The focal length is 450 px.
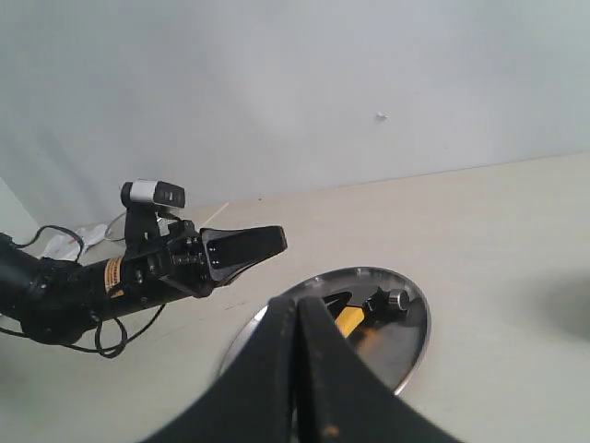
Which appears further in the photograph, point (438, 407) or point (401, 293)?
point (401, 293)

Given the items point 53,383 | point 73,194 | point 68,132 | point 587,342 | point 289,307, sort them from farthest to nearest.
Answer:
point 73,194 → point 68,132 → point 53,383 → point 587,342 → point 289,307

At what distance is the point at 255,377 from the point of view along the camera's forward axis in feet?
0.257

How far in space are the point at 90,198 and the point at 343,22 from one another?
1.106m

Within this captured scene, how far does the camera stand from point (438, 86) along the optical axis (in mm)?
718

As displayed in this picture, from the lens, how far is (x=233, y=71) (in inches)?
35.86

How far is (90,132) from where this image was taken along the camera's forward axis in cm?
125.5

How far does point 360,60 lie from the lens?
76.0 cm

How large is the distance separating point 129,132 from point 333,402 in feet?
3.972

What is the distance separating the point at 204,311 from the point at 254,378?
0.712 m

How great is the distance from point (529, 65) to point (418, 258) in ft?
1.005

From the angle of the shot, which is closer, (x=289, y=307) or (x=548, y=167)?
(x=289, y=307)

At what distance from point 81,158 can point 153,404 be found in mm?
966

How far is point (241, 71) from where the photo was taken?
90.2 cm

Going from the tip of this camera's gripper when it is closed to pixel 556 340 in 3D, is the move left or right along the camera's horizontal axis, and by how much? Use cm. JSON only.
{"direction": "right", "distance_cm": 23.8}

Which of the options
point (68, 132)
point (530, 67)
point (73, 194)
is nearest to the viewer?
point (530, 67)

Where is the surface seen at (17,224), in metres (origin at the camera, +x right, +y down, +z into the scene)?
(-1.062, 0.081, 1.768)

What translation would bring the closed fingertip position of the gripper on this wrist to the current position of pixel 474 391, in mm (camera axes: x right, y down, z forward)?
(162, 135, 288)

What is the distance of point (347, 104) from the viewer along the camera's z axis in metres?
0.830

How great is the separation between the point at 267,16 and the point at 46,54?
2.188 ft

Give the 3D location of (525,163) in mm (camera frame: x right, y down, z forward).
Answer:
(359, -62, 710)

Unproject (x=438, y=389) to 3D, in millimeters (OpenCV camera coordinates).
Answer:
(135, 173, 427)

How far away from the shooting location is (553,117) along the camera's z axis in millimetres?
656

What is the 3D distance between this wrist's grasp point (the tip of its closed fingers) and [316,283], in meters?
0.531

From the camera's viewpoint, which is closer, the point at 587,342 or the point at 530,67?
the point at 587,342

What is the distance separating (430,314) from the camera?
1.619 ft

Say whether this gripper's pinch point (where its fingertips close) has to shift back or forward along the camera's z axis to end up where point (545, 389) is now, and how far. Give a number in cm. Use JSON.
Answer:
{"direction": "forward", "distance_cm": 25.9}
